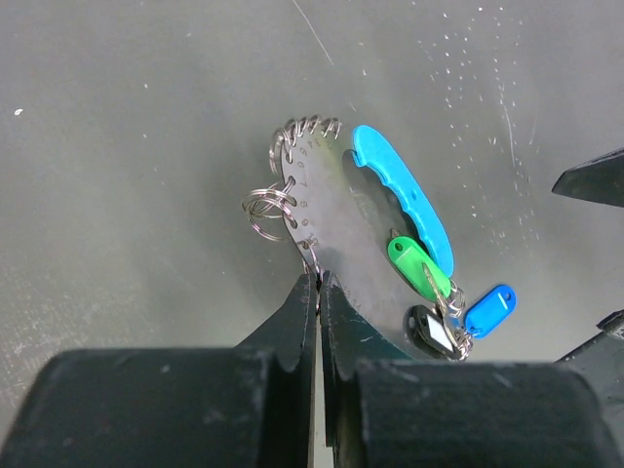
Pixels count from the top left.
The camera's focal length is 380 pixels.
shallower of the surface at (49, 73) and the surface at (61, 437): the surface at (61, 437)
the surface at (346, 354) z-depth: 7 centimetres
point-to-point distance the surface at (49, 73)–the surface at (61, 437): 23 centimetres
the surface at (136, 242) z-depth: 21 centimetres
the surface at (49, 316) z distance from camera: 20 centimetres
